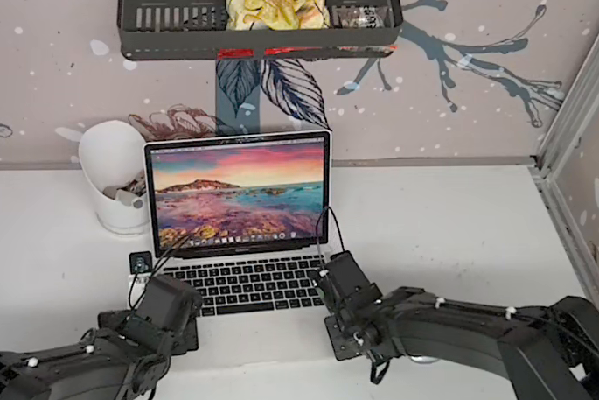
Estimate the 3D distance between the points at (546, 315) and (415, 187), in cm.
66.2
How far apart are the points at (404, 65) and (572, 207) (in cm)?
43.3
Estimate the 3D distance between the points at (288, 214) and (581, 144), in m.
0.588
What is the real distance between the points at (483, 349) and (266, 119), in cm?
71.8
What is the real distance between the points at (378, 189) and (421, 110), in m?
0.176
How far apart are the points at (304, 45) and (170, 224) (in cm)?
35.7
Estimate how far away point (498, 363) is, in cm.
56.2
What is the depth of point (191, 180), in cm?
103.5
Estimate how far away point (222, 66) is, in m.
1.141
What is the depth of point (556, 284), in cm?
107.0
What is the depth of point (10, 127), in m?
1.222
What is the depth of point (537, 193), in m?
1.201
